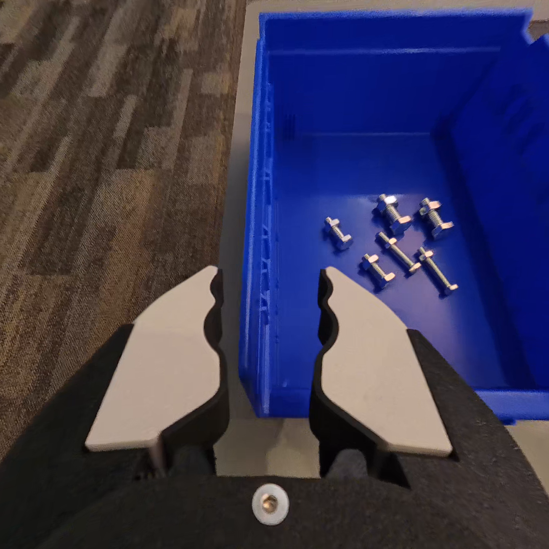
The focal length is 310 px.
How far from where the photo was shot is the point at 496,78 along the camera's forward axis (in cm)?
27.5

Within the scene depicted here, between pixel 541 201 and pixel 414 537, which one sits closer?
pixel 414 537

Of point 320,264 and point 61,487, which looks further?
point 320,264

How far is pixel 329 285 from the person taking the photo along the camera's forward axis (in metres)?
0.114

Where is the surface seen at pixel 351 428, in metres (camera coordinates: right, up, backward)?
(0.016, -0.033, -0.064)

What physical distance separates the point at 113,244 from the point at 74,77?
1126 millimetres

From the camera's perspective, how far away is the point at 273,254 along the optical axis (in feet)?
0.789

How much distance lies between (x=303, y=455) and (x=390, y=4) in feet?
1.927

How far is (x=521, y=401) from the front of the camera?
16.4cm

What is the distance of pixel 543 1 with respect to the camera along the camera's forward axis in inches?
17.95

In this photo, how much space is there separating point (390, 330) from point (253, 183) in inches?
4.49

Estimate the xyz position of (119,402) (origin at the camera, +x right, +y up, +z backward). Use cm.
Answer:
(-3.5, -2.9, -6.8)

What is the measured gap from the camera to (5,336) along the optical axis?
989 mm

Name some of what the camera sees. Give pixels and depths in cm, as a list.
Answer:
- blue bin (541, 168): 22.7 cm

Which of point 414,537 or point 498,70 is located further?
point 498,70

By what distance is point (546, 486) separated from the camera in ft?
0.617

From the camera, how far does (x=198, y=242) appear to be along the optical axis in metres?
1.141

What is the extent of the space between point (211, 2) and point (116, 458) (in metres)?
2.570
